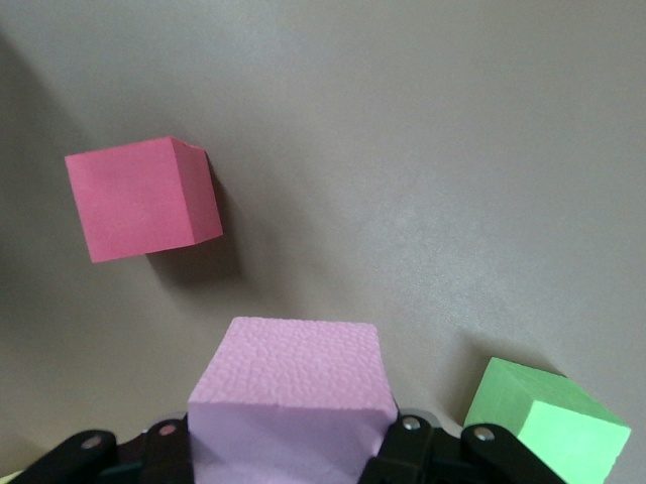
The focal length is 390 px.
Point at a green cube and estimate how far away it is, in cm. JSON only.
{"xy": [563, 426], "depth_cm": 22.4}
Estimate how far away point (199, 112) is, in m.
0.260
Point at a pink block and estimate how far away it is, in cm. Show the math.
Pixel: (144, 197)
Edge pixels: (78, 210), (211, 184)
Span in the image = √((211 − 78)² + (210 − 184)²) = 136 px
True span ≈ 7.7 cm
Depth = focal length × true span / span in the image = 390 × 7.7 / 136 = 22.1 cm
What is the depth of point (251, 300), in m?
0.277
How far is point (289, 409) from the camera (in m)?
0.117
